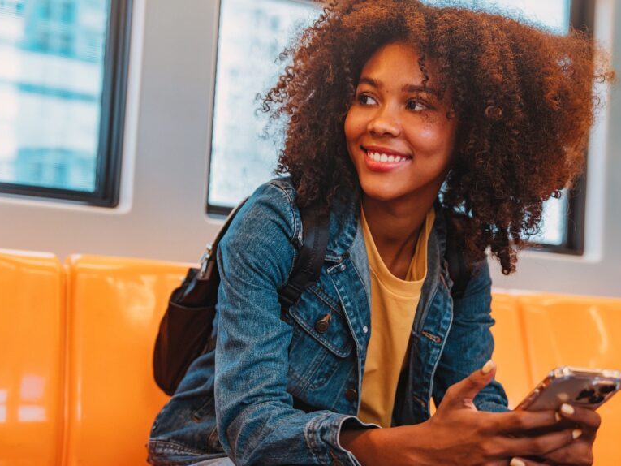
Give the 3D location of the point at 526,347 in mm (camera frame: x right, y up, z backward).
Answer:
(676, -360, -2405)

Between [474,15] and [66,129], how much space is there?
1.68 metres

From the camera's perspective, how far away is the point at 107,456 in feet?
6.08

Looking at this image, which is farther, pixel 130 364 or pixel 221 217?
pixel 221 217

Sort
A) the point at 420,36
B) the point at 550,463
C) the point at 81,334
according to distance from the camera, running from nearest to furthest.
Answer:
the point at 550,463, the point at 420,36, the point at 81,334

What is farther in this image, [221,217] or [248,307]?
[221,217]

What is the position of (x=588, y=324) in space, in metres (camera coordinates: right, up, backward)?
(0.91, -0.30, -2.52)

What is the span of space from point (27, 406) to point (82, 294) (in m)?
0.32

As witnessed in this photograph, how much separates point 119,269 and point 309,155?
0.78 m

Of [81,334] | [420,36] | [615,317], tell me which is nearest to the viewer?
[420,36]

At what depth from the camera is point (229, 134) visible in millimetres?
2959

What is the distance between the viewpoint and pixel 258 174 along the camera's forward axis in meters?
3.02

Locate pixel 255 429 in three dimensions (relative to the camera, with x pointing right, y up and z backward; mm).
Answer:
(-89, -316, -1231)

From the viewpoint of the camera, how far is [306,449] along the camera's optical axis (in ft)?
3.99

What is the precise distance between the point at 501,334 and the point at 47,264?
1.36 meters

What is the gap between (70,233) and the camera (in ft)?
8.17

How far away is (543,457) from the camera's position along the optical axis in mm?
1191

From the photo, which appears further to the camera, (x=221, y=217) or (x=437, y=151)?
(x=221, y=217)

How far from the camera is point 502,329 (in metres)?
2.39

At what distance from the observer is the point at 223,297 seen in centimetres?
135

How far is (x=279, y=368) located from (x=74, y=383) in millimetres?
812

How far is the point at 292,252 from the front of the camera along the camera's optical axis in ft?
4.62

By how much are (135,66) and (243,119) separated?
1.65ft
